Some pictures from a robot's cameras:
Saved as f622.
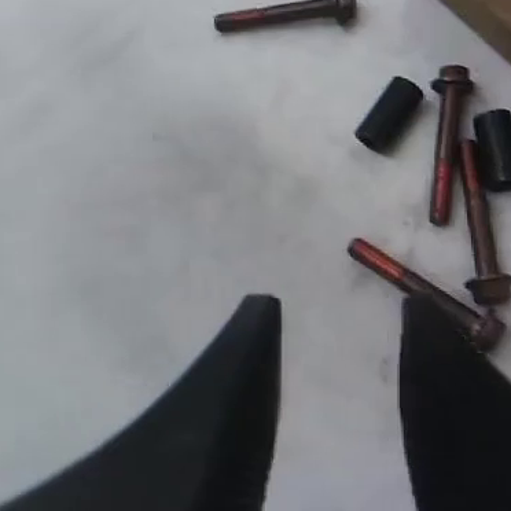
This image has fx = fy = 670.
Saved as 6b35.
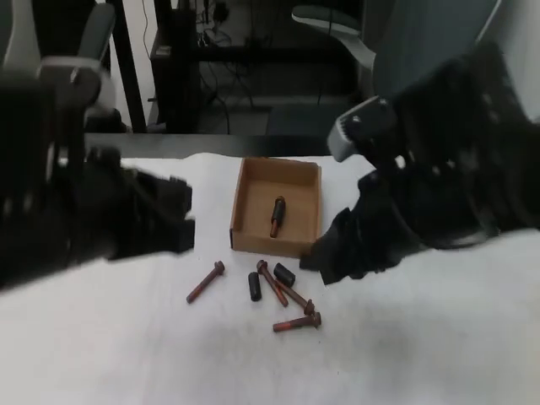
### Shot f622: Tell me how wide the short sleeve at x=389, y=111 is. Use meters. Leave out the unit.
0.019

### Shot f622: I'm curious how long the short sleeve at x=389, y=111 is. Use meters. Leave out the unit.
0.036

